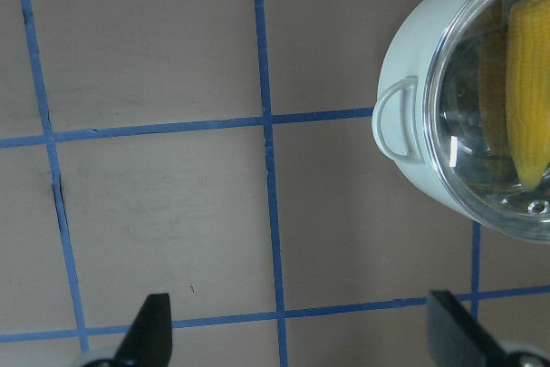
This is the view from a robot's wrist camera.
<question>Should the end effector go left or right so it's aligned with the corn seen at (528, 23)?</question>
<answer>right</answer>
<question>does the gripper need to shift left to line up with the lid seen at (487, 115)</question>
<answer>no</answer>
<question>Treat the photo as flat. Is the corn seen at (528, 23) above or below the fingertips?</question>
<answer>above</answer>
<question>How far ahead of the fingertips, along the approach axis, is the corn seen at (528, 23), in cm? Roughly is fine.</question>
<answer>~22 cm</answer>
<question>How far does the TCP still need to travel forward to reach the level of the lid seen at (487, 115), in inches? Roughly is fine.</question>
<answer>~11 in</answer>
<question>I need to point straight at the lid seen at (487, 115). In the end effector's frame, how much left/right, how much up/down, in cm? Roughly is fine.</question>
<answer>right 21 cm; up 7 cm</answer>
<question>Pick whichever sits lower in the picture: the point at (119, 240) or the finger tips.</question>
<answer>the finger tips</answer>
